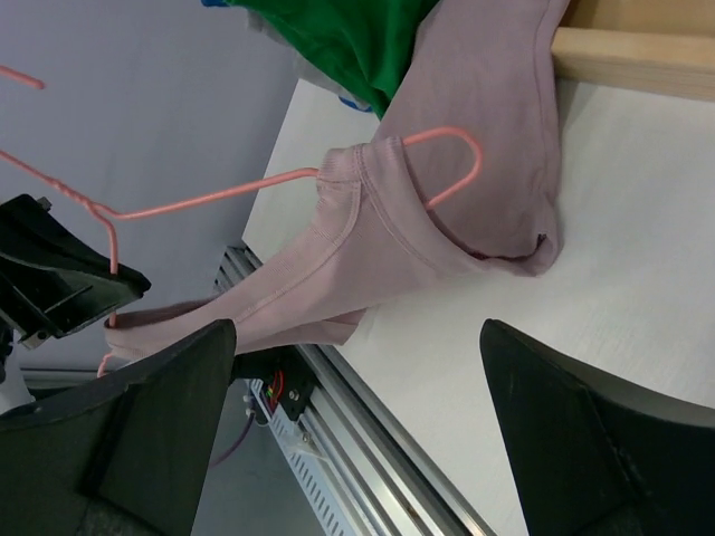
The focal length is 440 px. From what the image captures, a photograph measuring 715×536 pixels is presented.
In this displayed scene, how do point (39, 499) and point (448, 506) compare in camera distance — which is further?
point (448, 506)

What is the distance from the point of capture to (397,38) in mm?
396

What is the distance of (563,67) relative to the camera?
324mm

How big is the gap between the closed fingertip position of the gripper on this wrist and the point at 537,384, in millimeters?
64

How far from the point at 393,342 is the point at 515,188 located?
197mm

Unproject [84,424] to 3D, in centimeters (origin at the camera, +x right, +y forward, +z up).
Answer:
(-4.5, 7.0, -2.4)

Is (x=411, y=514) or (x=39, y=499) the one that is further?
(x=411, y=514)

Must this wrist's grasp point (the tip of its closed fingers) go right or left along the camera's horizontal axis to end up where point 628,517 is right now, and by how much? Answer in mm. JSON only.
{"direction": "right", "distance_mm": 45}

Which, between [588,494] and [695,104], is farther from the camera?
[695,104]

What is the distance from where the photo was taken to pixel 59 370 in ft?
2.548

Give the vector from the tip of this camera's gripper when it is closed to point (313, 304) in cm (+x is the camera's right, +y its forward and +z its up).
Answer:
(-3.1, 14.7, -0.2)

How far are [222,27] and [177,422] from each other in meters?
0.731

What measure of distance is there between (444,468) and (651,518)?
33.3 cm

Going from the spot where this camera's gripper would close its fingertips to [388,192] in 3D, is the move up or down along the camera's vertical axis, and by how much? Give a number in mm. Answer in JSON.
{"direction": "up", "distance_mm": 63}

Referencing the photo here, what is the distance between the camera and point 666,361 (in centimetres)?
26.2

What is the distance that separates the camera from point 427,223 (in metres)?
0.250

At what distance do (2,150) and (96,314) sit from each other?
1.505 feet

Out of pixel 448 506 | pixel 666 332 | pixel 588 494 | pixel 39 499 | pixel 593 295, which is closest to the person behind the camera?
pixel 39 499

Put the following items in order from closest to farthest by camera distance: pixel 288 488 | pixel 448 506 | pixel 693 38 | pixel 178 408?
pixel 178 408, pixel 693 38, pixel 448 506, pixel 288 488

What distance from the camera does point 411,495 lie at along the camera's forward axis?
1.290 ft

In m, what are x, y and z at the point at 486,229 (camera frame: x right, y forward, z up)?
(0.095, 0.332, 0.033)

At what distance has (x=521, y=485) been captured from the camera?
0.115m

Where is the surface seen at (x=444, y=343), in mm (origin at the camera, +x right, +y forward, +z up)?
(75, 398, -64)

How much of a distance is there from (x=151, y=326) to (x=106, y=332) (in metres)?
0.040

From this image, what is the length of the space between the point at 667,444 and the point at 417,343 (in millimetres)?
365

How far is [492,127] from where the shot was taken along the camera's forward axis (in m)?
0.324

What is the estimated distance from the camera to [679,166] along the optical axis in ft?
0.901
